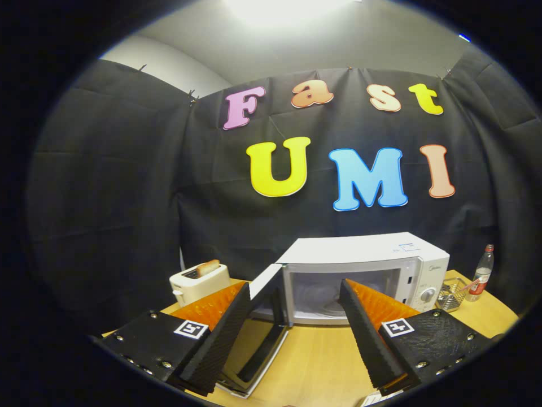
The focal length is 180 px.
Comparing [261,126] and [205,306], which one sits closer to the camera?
[205,306]

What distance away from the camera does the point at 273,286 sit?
1.033ft

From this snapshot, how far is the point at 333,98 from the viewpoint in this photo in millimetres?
772

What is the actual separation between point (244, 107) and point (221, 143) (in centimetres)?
28.2

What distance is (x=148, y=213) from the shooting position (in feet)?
2.490

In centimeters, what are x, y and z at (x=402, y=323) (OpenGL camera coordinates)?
(6.3, -7.0, -5.5)

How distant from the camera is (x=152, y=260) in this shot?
2.418 feet

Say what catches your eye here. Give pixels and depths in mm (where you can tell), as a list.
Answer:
- microwave (365,277)
- toaster (199,282): 463 mm

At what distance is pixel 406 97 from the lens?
62.7cm

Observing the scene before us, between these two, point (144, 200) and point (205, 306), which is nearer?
point (205, 306)

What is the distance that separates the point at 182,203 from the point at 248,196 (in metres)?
0.391

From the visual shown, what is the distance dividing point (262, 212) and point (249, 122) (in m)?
0.557

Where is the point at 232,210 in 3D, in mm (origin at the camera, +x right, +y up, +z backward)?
(-184, -38, -876)

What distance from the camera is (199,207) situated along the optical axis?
0.927 metres

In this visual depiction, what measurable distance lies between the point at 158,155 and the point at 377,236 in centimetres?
106.1

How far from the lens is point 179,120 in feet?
3.003

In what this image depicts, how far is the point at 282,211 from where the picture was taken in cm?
81.8

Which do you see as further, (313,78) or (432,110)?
(313,78)
